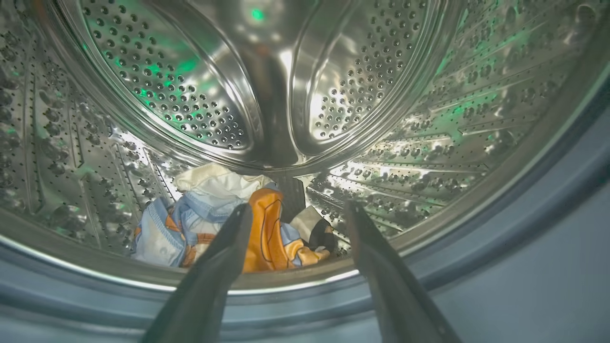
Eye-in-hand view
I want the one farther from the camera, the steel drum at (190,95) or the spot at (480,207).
steel drum at (190,95)
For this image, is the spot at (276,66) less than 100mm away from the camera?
no
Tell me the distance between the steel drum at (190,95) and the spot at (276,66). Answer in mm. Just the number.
142
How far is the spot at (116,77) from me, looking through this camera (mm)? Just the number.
314
